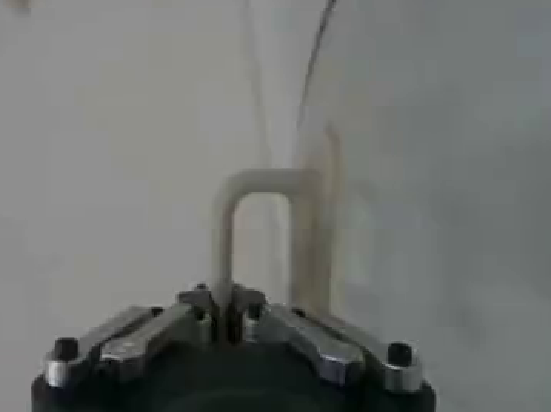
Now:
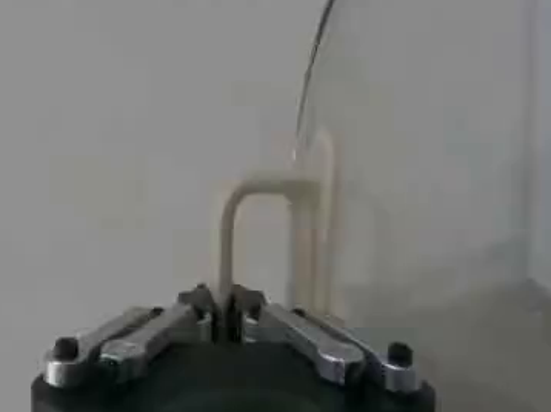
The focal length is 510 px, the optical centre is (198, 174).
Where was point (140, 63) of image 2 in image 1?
out of view
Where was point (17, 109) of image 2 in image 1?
out of view
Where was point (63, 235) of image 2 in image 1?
out of view
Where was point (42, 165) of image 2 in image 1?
out of view
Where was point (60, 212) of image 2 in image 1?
out of view
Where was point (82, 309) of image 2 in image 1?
out of view
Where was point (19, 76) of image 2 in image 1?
out of view
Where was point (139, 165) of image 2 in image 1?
out of view
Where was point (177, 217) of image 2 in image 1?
out of view
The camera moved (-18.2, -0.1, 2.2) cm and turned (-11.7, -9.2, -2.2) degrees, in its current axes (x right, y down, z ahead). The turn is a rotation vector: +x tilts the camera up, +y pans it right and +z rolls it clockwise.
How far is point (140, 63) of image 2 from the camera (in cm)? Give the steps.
In image 1: out of view, so can't triangulate
Depth by eye ~ 58.6 cm
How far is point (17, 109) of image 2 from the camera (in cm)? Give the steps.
In image 1: out of view, so can't triangulate
Depth by eye ~ 61.6 cm
